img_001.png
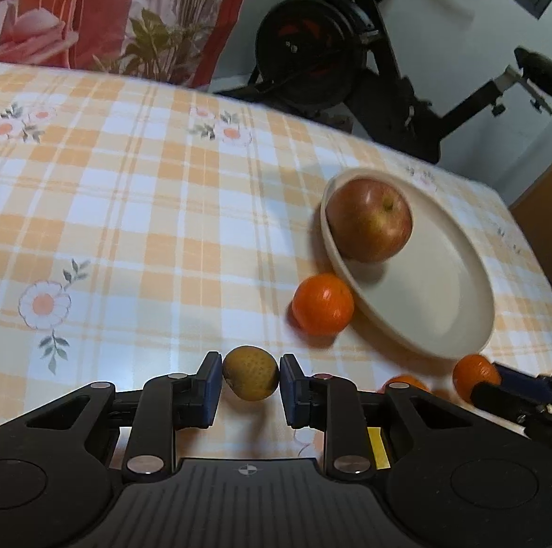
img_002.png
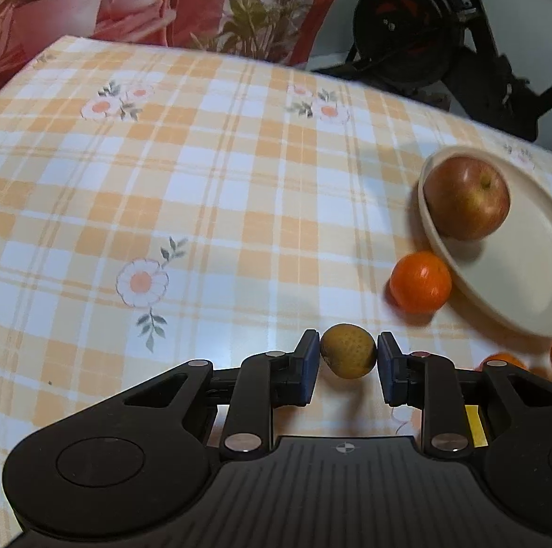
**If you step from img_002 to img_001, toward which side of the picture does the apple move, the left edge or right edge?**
Left edge.

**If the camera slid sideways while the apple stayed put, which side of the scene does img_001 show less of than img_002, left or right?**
Left.

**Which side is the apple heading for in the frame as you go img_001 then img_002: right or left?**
Right.

